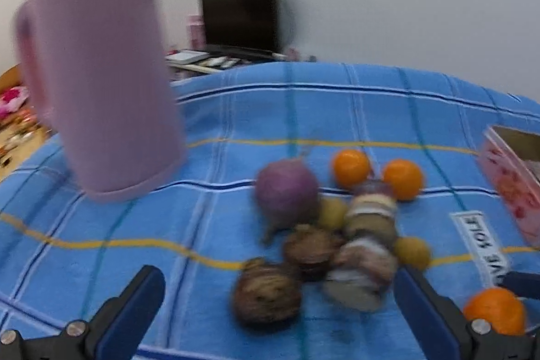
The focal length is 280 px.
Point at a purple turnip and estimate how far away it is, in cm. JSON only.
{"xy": [287, 191], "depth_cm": 18.1}
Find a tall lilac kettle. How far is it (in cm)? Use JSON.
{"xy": [103, 81], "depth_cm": 18.2}
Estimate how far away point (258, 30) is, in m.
1.59
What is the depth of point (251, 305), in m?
0.14
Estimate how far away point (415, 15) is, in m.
1.06
